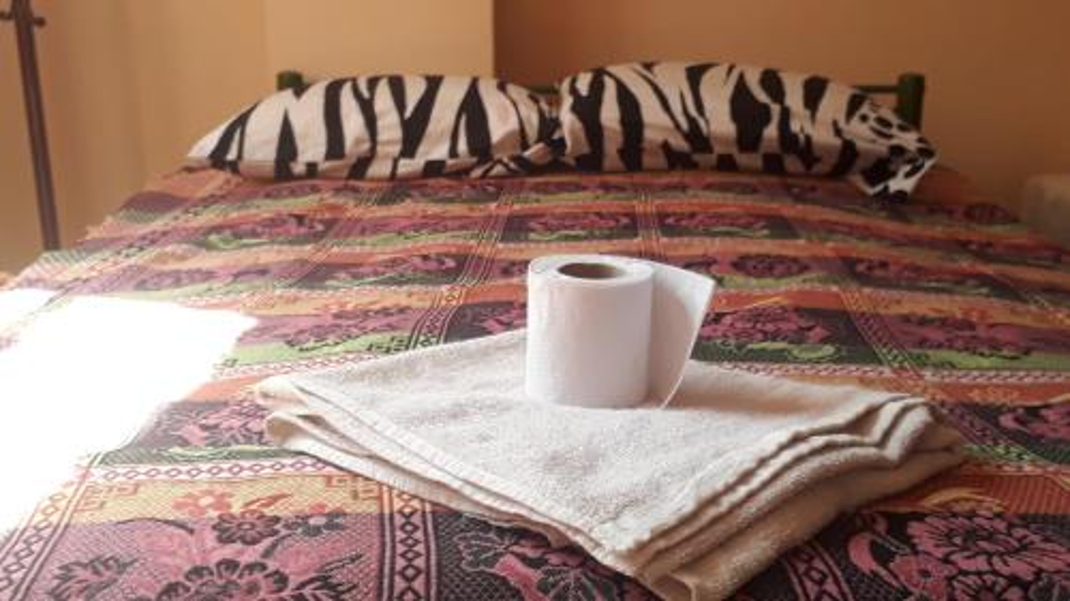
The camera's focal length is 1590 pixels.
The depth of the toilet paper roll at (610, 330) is 4 feet.
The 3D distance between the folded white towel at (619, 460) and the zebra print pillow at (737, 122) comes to 4 feet.
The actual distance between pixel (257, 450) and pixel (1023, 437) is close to 2 feet.
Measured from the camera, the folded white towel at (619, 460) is 4 feet away.
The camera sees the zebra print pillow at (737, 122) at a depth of 7 feet.
